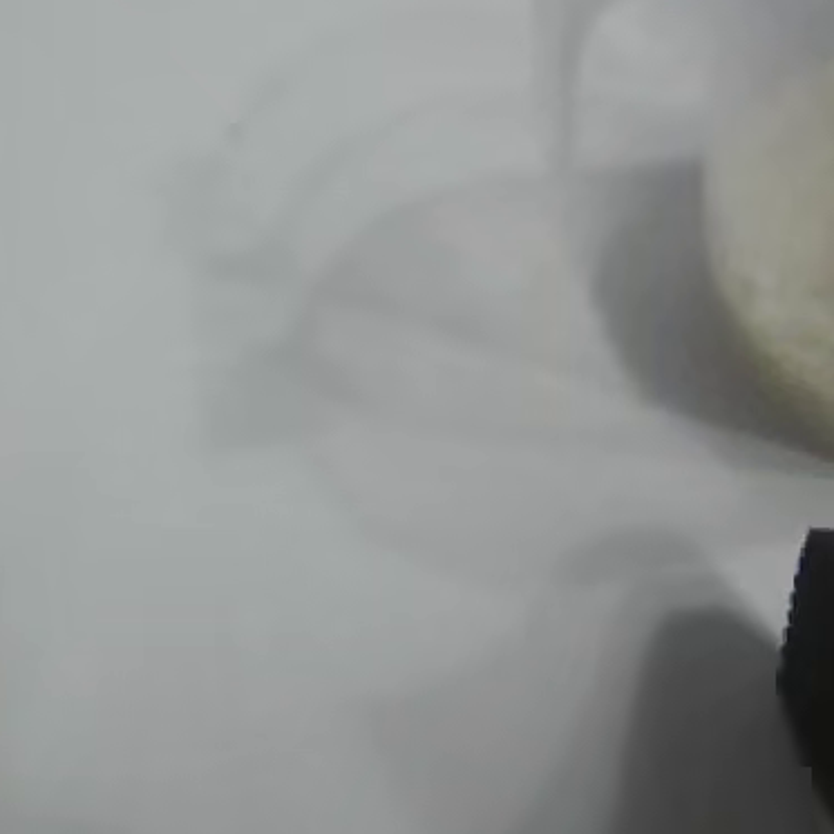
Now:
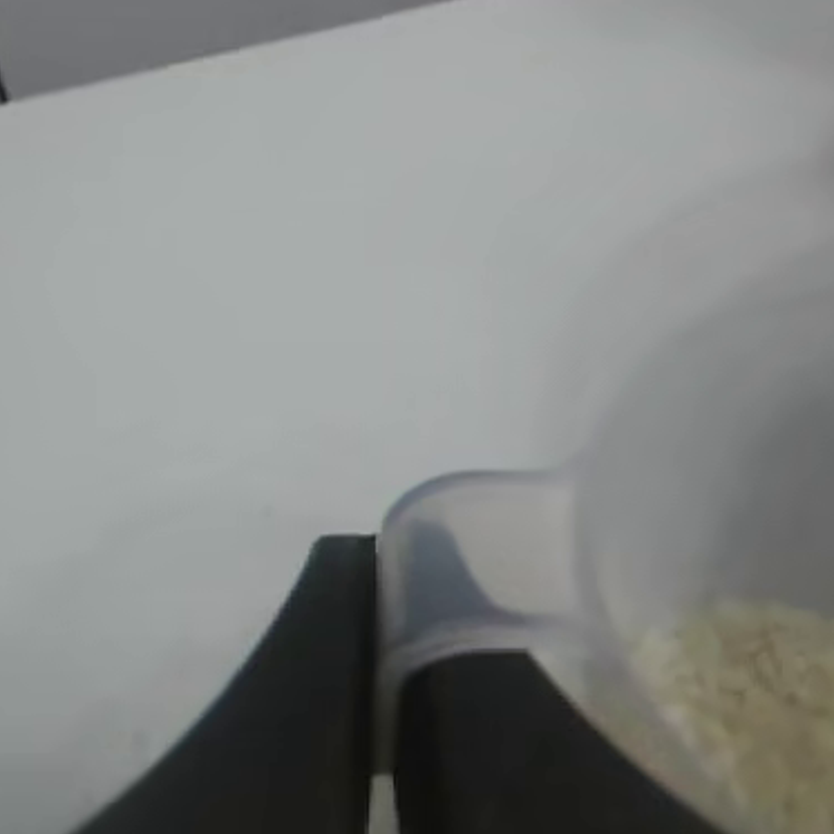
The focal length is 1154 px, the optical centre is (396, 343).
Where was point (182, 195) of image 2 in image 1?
out of view
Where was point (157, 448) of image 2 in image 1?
out of view
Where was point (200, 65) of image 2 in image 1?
out of view
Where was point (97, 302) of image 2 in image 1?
out of view
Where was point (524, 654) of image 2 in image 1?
on the gripper
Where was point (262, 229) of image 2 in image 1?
out of view
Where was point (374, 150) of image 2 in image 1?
out of view
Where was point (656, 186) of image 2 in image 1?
out of view
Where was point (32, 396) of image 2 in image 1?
out of view
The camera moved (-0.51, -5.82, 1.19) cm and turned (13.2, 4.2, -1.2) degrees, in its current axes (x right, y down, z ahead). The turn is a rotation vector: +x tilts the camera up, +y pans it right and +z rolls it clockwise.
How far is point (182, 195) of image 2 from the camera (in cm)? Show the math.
Match in image 1: out of view, so can't triangulate
Estimated depth ≈ 32.1 cm
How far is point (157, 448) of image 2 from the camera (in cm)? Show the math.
Match in image 1: out of view, so can't triangulate
Estimated depth ≈ 25.1 cm
